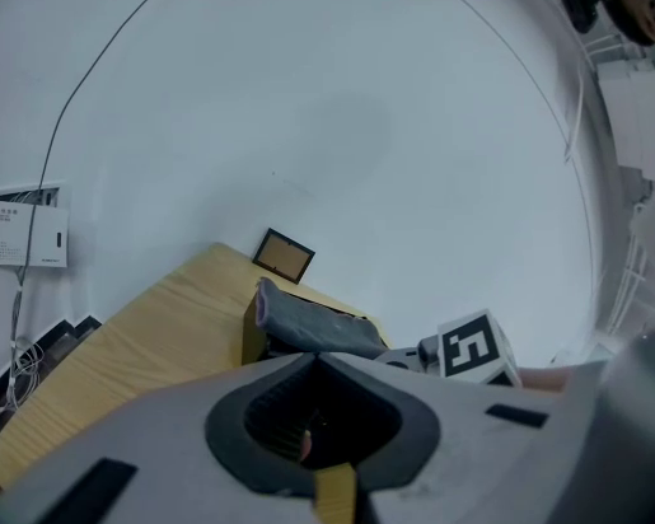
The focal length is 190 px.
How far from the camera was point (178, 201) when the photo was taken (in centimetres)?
44.1

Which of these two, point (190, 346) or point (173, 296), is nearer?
point (190, 346)

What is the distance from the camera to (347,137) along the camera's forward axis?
46.7 cm

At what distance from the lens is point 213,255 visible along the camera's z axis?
0.43 meters

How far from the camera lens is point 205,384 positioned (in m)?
0.07

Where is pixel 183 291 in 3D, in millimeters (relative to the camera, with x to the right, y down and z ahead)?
(-240, 52, 271)

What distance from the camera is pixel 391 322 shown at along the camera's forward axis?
0.69 m

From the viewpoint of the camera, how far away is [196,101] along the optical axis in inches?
14.11

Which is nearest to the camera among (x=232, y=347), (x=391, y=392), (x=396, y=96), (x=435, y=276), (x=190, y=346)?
(x=391, y=392)

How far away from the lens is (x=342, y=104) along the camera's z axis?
43.4 centimetres

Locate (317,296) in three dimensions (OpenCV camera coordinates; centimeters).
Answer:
(-3.0, 10.4, 56.4)

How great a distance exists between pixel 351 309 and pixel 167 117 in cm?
81.5

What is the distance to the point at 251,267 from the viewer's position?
48.9 centimetres

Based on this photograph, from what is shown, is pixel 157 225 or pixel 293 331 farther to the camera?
pixel 157 225

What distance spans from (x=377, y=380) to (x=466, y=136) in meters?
0.79

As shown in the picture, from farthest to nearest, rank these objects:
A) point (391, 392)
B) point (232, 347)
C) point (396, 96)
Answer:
point (396, 96)
point (232, 347)
point (391, 392)

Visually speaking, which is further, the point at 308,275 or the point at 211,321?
the point at 308,275

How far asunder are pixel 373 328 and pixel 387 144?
48.9cm

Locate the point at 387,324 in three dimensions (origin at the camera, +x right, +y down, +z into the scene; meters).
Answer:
(0.224, 0.235, 0.691)

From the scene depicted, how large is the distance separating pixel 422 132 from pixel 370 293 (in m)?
0.54

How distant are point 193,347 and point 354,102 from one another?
0.65 metres

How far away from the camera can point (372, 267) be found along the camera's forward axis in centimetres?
60.2

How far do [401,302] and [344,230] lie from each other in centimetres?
34.0
